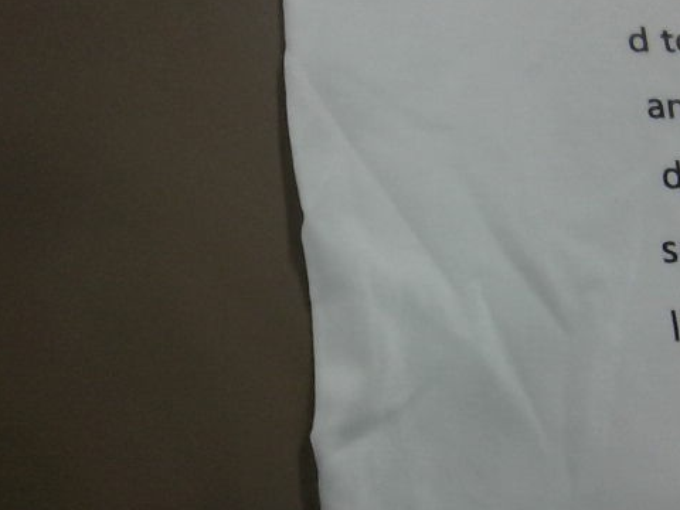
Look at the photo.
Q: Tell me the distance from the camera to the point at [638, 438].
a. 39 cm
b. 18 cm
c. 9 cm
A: b
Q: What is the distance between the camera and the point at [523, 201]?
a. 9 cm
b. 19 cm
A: b
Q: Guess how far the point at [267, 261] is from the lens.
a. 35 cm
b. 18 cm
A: b
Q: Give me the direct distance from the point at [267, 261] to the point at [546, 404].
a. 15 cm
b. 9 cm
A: b
